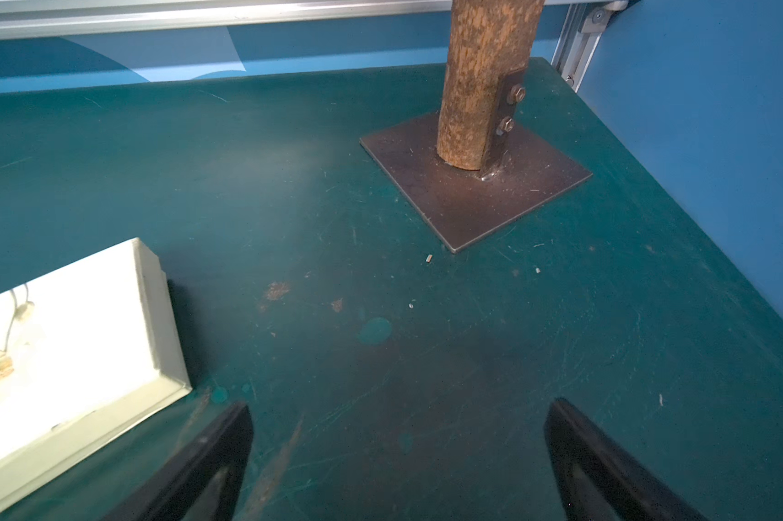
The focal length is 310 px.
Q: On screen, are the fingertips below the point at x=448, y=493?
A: no
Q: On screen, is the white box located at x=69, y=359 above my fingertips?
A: yes
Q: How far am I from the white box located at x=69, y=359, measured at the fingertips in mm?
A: 152 millimetres
